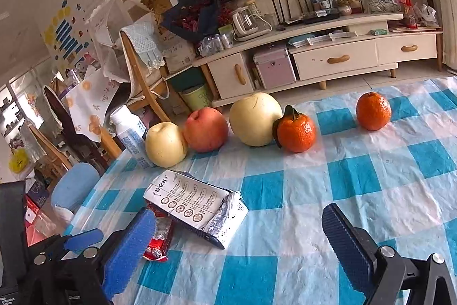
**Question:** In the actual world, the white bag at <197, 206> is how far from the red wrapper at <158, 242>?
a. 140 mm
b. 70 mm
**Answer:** b

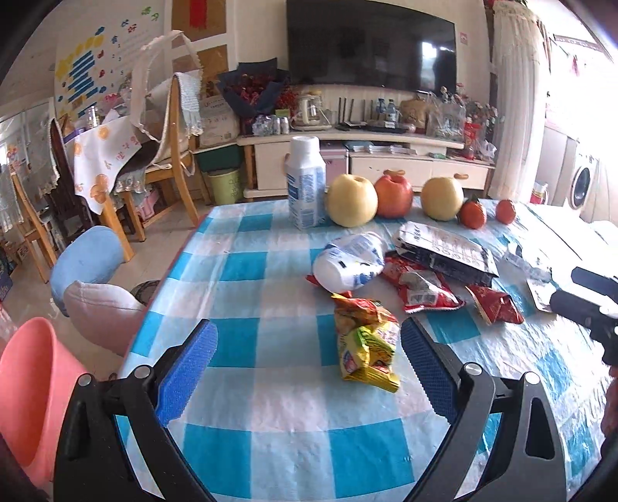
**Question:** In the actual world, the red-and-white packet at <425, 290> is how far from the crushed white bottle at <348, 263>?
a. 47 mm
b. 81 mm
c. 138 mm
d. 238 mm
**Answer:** b

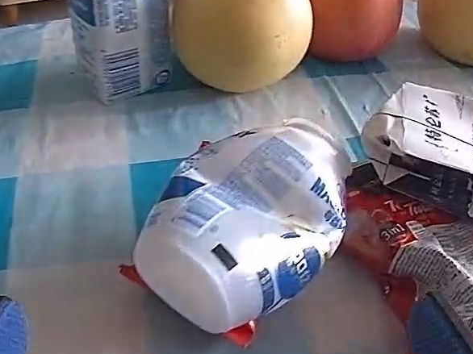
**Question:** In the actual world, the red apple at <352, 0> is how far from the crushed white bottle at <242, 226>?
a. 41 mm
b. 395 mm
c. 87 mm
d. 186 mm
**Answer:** d

